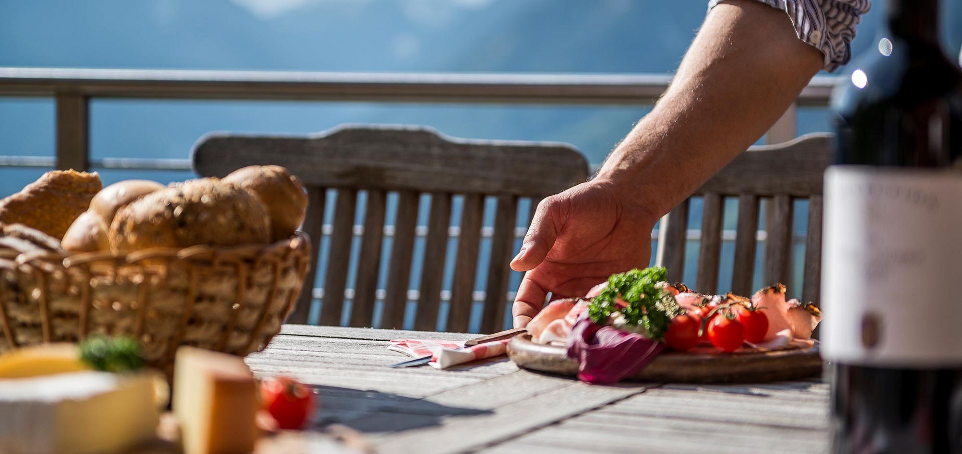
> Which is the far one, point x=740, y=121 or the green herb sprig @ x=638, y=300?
Point x=740, y=121
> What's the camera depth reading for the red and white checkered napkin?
Approximately 109 cm
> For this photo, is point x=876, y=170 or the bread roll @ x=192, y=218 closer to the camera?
Point x=876, y=170
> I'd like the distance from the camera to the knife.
Approximately 117 cm
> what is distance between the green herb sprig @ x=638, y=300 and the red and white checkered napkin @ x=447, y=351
Approximately 16 cm
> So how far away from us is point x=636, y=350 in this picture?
Approximately 102 cm
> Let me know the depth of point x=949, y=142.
Approximately 74 cm
